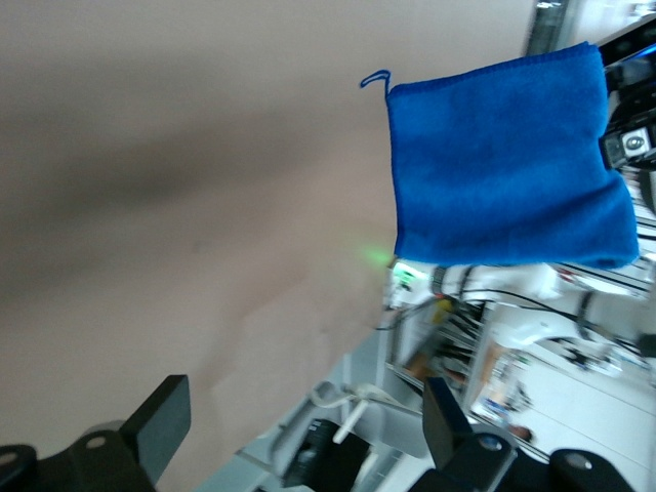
- dist the spot at pixel [200, 459] to the spot at pixel [159, 67] (centimetres): 68.2
- the spot at pixel [463, 120] depth estimate (centimetres): 32.0
- the spot at pixel [200, 459] depth (centimetres): 75.4
- farther of the spot at pixel [109, 226] and the spot at pixel [213, 445]: spot at pixel [213, 445]
- the spot at pixel [159, 67] observed depth (centimetres): 46.3
- the spot at pixel [286, 63] z distance from camera (centimetres): 60.6
- the spot at pixel [54, 288] camera distance (centimetres): 45.3
